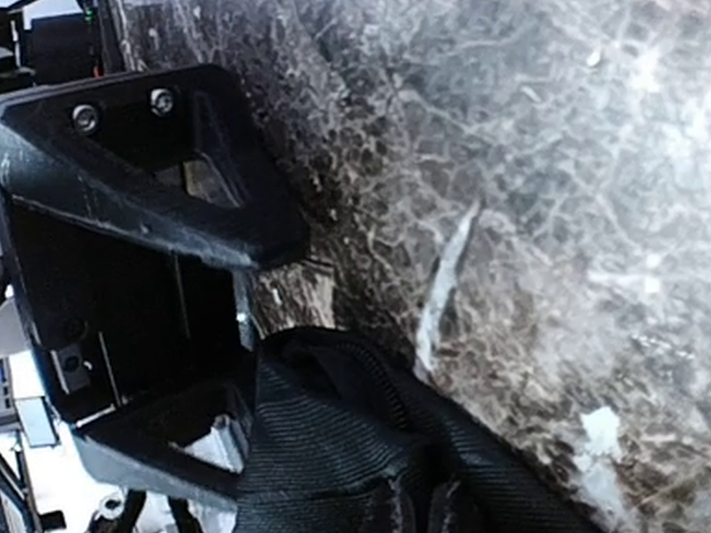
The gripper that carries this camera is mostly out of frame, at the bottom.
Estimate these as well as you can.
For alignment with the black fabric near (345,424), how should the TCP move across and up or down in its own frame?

Move 1.2 cm to the left and 1.3 cm up to align with the black fabric near (345,424).

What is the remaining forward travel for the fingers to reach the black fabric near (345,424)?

Estimated 0.8 cm.

